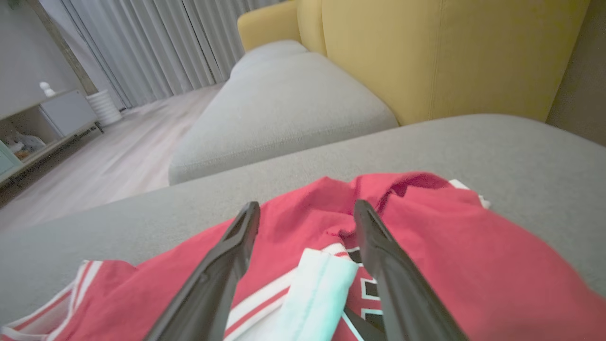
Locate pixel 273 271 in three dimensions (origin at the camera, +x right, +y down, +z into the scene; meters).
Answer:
(-0.022, 0.060, 0.170)

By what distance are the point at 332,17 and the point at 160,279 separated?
1.203 meters

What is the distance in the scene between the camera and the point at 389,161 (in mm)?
281

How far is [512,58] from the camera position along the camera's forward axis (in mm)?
394

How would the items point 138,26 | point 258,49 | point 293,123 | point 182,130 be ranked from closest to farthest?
point 293,123 → point 182,130 → point 258,49 → point 138,26

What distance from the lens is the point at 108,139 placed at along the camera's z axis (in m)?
2.166

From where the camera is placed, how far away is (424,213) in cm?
16.3

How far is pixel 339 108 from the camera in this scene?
524 mm

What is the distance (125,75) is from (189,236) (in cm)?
390.9

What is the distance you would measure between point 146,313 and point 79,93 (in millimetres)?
3079

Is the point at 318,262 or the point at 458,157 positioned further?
the point at 458,157

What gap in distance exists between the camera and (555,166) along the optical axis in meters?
0.223

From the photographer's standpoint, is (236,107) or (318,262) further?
(236,107)

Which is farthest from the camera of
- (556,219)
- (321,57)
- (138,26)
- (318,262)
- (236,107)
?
(138,26)

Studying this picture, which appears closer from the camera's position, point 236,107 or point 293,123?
point 293,123

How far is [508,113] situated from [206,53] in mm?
3450

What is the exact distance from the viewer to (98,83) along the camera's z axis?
286.0 centimetres

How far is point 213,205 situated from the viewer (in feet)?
0.912

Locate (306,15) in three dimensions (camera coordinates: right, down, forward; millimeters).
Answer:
(18, -1212, 1606)

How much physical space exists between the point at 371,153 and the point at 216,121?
457mm

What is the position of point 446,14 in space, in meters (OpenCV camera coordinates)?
(0.233, -0.284, 0.367)

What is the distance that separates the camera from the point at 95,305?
0.517ft

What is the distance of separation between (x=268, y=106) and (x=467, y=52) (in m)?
0.424
